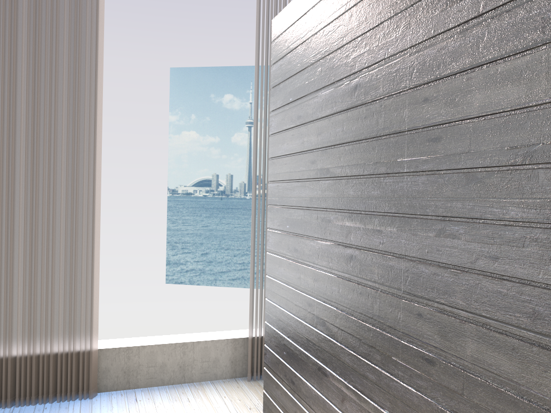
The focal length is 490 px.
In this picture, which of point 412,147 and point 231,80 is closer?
point 412,147

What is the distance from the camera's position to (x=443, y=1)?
1.35 m

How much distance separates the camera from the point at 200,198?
33.2 metres

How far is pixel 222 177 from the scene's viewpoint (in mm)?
32910

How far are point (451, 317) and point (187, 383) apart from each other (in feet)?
7.29

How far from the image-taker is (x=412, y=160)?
1.47 m

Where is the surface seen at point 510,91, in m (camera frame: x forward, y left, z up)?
(1.13, -0.54, 0.26)

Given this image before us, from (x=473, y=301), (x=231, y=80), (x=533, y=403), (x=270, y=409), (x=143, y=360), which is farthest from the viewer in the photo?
(x=231, y=80)

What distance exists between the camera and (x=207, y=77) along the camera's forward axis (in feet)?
108

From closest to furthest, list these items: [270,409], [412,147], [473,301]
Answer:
[473,301]
[412,147]
[270,409]

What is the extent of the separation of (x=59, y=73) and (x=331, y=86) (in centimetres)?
164

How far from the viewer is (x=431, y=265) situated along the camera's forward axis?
1.38 meters

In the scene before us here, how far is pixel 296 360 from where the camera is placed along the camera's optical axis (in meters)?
2.27

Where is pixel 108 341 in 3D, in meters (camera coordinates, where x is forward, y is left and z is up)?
(3.07, 1.04, -0.84)

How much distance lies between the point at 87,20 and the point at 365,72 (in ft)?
5.97

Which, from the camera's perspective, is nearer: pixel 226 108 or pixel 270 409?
pixel 270 409

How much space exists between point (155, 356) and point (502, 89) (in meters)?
2.56

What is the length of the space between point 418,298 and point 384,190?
370mm

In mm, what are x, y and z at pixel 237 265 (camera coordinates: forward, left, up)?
(32827, 2497, -3938)

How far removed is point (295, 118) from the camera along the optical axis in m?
2.34

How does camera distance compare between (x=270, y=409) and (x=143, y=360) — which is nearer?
(x=270, y=409)

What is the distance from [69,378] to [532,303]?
2.55 metres

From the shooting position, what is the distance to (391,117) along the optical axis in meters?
1.58
